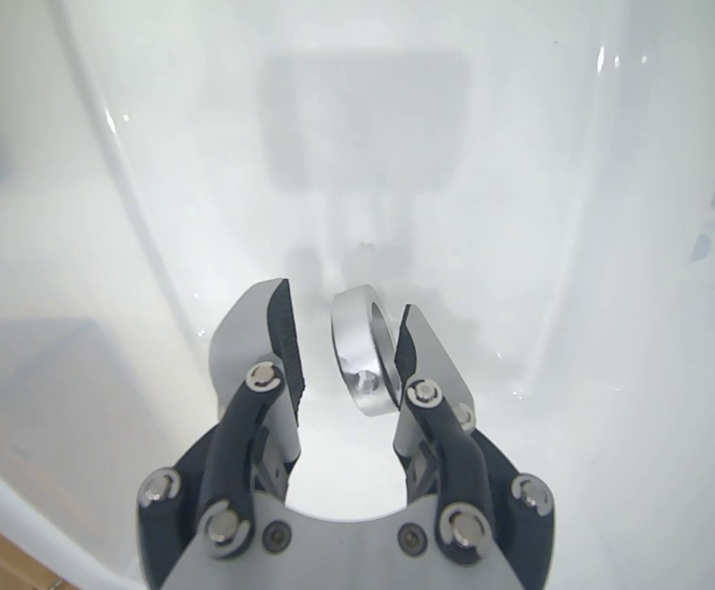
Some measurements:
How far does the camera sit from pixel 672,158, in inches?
Estimated at 4.3 in.
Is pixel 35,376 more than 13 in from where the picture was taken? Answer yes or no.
No
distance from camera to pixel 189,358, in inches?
That's 6.7 in.
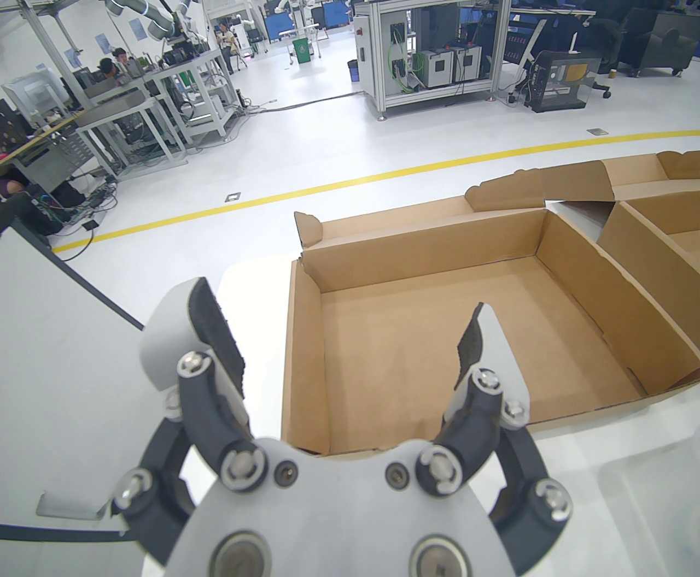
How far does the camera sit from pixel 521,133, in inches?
Estimated at 80.9 in.
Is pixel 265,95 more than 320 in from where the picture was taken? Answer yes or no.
No
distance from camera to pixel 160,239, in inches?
That's 78.2 in.
